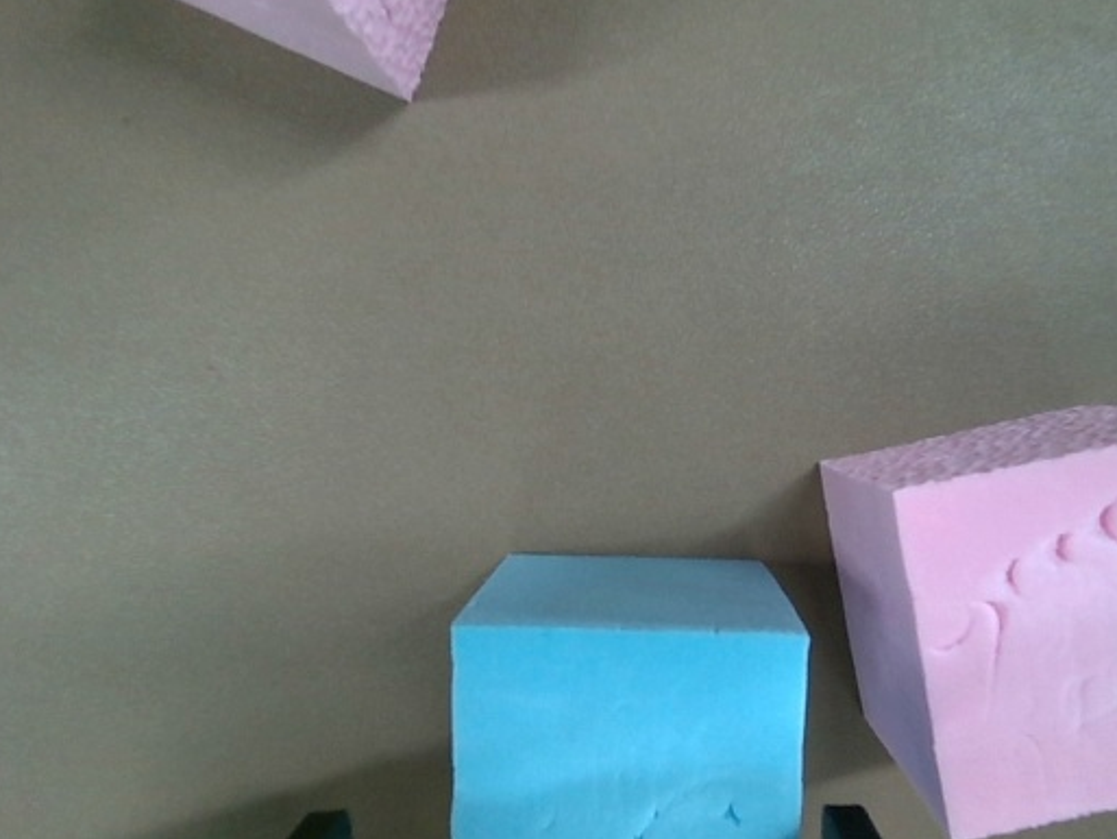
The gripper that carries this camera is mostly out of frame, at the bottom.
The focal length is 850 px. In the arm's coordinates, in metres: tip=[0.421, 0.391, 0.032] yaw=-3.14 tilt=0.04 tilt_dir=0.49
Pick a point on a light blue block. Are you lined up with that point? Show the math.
Light blue block: at (623, 761)
Where the gripper would land: (587, 826)
Error right in the picture ≈ 0.009 m
Error up in the picture ≈ 0.022 m
Picture right, in the arm's axes = (cos(yaw), sin(yaw)) = (cos(-3.14), sin(-3.14)) = (-1.000, -0.002)
Picture up, in the arm's axes = (-sin(yaw), cos(yaw)) = (0.002, -1.000)
Move = error right × picture right + error up × picture up = 0.009 × (-1.000, -0.002) + 0.022 × (0.002, -1.000) = (-0.009, -0.022) m
New position = tip + move = (0.421, 0.391) + (-0.009, -0.022) = (0.412, 0.369) m
Length of the move = √((-0.009)² + (-0.022)²) = 0.024 m
Lined up (within 0.02 m)? 0.024 ≥ 0.02, so no
